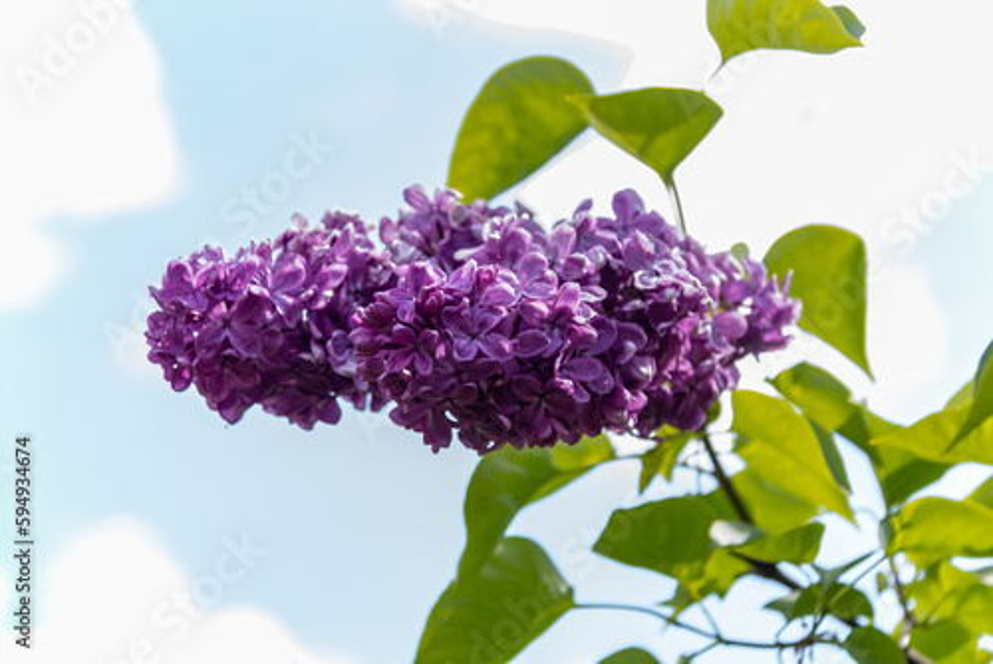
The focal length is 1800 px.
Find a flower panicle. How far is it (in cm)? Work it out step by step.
Pixel: (469, 325)
Opposite edges: (153, 325), (797, 319)
Size in the image = sqrt((797 - 153)**2 + (325 - 319)**2) = 644 px
Physical size ~ 17.0 cm
Distance = focal length * physical size / size in the image = 1800 * 17.0 / 644 = 47.5 cm
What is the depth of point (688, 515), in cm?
53.3
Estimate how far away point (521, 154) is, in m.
0.55
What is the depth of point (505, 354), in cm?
44.9
